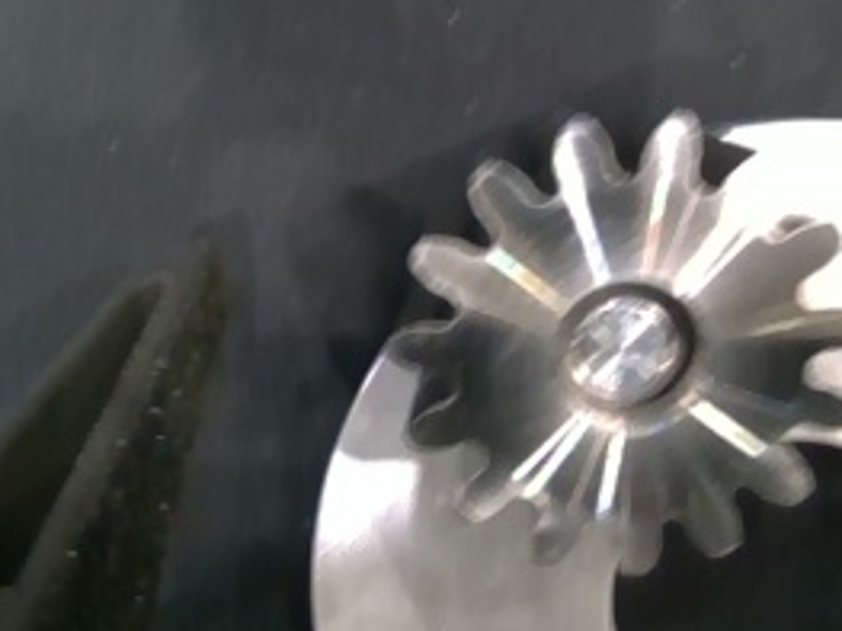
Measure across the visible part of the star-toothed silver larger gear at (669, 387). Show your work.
Actual size ~ 4.6 cm
Endpoints: (490, 245), (806, 496)
Size in the image = sqrt((806 - 490)**2 + (496 - 245)**2) = 404 px
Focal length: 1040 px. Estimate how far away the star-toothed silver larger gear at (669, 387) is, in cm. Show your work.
Depth = focal length * actual size / size in the image = 1040 * 4.6 / 404 = 11.8 cm
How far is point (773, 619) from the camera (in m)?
0.16
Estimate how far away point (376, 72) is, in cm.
14.0
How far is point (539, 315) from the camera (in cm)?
11.6
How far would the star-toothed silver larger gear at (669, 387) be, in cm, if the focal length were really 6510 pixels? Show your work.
Depth = focal length * actual size / size in the image = 6510 * 4.6 / 404 = 74.1 cm
